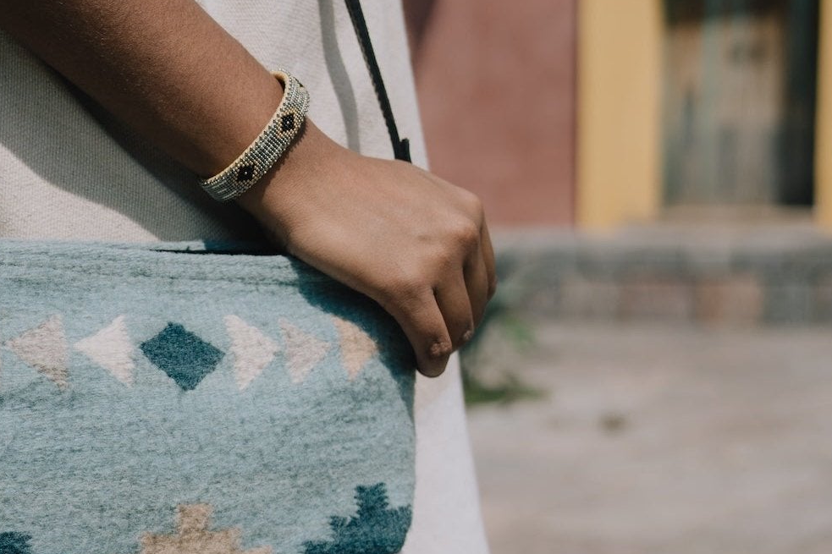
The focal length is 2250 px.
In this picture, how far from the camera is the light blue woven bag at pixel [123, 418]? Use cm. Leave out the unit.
97.4

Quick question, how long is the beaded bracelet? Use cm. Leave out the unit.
6.2

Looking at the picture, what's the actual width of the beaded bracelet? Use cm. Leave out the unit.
1.4

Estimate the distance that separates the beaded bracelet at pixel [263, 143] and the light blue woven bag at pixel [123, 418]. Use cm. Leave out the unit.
13.6

